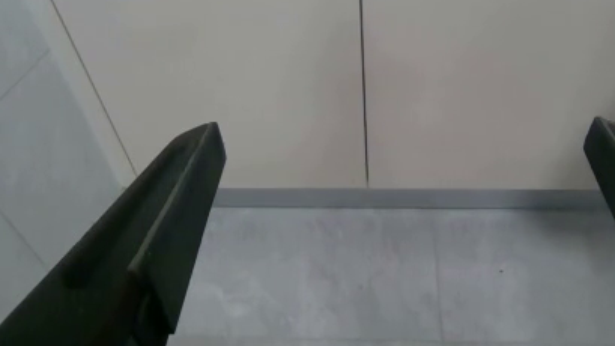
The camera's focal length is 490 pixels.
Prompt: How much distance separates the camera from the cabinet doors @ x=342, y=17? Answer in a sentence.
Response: The camera's distance to the cabinet doors @ x=342, y=17 comes out to 0.653m.

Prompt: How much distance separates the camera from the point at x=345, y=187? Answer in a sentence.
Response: The camera's distance to the point at x=345, y=187 comes out to 0.891m.

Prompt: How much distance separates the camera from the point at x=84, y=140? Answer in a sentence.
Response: The camera's distance to the point at x=84, y=140 comes out to 0.832m.

